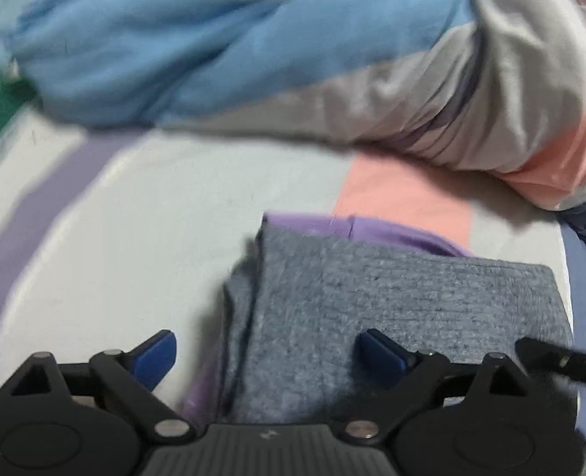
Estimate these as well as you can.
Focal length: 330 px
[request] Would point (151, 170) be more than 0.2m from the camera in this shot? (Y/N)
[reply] Y
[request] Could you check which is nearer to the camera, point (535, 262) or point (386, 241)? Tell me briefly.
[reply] Point (386, 241), it seems.
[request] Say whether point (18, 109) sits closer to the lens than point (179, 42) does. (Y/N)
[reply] N
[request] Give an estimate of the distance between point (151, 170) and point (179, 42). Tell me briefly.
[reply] They're about 0.119m apart.
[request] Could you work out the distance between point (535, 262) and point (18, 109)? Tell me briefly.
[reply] Around 0.677m.
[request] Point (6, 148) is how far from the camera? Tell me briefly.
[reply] Around 0.245m.
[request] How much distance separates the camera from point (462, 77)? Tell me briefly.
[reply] I'd estimate 0.236m.
